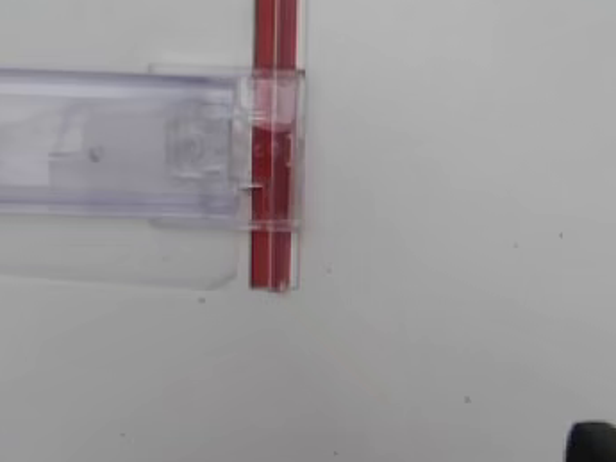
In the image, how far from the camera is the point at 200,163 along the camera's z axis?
0.21m

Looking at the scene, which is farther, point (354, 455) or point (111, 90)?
point (354, 455)

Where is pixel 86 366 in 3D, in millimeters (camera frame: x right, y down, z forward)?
(-57, 35, 222)

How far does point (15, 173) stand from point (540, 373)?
0.14 meters

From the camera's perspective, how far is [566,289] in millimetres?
229

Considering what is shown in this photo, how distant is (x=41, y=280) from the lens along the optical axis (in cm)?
21.5

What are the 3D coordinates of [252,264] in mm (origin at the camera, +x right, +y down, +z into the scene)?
(-14, 9, 219)

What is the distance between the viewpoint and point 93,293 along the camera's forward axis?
21.7cm

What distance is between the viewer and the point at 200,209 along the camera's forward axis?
214mm

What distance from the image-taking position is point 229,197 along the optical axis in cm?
21.4

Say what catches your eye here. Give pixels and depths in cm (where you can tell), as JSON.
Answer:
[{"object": "clear rail", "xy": [11, 143]}, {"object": "red strip", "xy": [279, 63], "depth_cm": 20.7}]

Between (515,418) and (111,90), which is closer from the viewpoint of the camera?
(111,90)

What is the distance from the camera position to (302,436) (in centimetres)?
23.2

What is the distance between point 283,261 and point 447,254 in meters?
0.04

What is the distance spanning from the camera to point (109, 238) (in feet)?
0.70

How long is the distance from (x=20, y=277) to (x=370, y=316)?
89 mm

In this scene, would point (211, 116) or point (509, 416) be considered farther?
point (509, 416)
